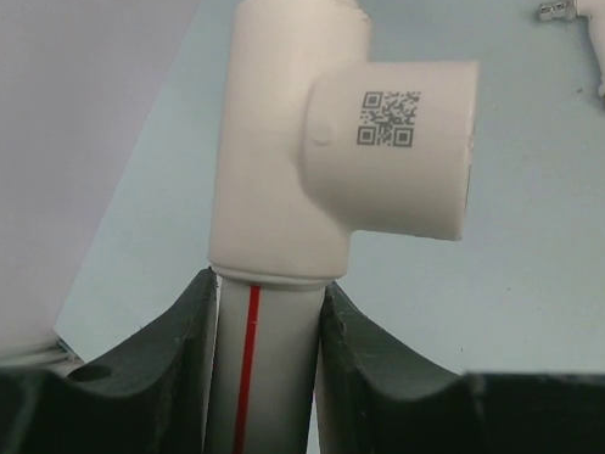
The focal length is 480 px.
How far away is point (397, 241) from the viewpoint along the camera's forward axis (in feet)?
1.63

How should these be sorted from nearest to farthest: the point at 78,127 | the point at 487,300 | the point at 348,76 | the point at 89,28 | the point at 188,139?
the point at 348,76 < the point at 487,300 < the point at 89,28 < the point at 78,127 < the point at 188,139

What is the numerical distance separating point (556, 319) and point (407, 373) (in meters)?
0.42

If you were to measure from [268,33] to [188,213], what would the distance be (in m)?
0.52

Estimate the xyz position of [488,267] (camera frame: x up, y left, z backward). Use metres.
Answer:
(-0.038, -0.175, -0.459)

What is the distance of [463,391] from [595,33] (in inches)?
18.90

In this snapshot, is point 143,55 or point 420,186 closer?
point 420,186

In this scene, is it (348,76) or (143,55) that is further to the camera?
(143,55)

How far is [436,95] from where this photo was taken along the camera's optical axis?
0.09m

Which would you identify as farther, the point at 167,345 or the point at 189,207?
the point at 189,207

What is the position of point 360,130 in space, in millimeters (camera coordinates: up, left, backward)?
(19, -12, -96)

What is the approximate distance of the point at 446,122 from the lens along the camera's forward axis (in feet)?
0.30

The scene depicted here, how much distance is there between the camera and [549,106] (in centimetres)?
44.5

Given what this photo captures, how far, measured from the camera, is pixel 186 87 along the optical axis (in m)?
0.61

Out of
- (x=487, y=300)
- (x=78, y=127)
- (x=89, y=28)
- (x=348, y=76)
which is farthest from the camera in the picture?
(x=78, y=127)

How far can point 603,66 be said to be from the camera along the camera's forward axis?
1.361 feet

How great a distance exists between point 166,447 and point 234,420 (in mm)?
47

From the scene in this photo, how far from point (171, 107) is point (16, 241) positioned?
0.843 feet

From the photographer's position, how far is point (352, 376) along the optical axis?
2.87 inches

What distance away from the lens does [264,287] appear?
0.11 metres

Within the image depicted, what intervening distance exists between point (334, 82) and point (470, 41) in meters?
0.43

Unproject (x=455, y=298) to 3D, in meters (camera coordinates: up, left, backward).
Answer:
(-0.069, -0.148, -0.469)

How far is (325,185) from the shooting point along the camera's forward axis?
4.02 inches
